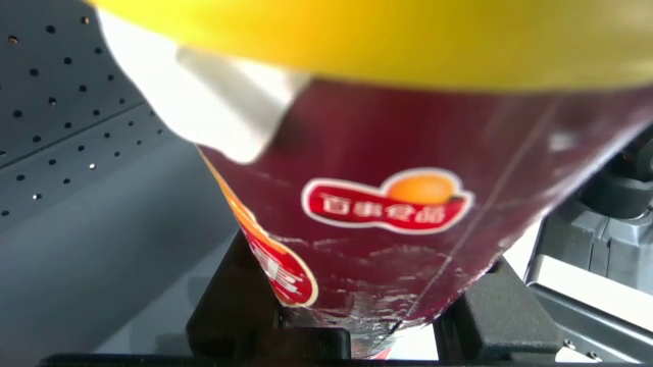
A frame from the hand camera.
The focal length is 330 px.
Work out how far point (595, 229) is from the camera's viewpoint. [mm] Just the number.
485

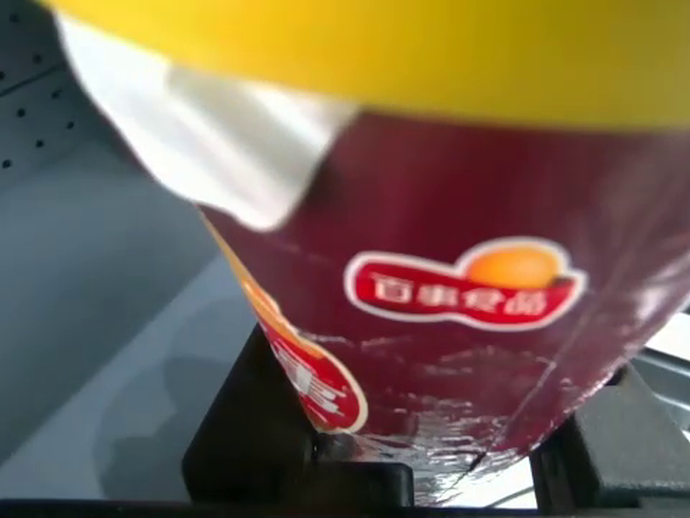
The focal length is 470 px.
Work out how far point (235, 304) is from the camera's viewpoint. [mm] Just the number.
269

